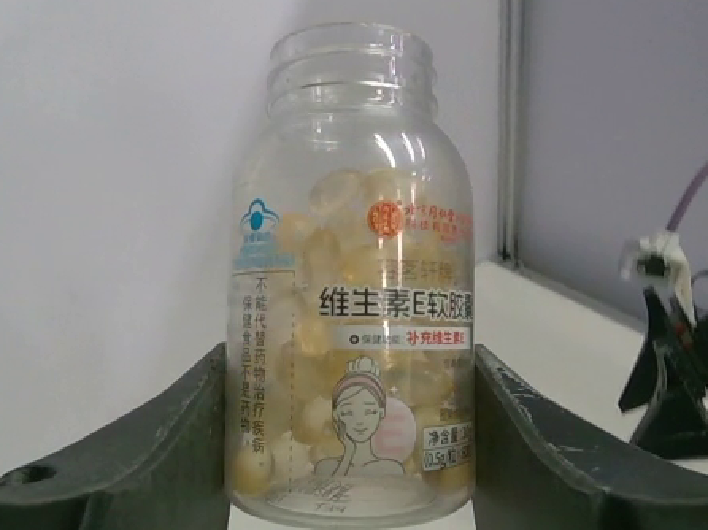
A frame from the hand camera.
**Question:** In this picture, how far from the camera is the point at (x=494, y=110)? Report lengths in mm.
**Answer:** ~1003 millimeters

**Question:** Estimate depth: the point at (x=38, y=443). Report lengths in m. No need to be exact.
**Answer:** ~0.68 meters

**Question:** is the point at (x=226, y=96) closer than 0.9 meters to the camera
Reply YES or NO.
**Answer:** YES

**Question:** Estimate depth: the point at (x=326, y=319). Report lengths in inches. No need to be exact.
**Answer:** ~4 inches

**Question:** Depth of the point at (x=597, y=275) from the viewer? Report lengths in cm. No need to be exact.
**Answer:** ~103 centimeters

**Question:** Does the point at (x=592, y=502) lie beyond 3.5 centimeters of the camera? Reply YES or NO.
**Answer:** YES

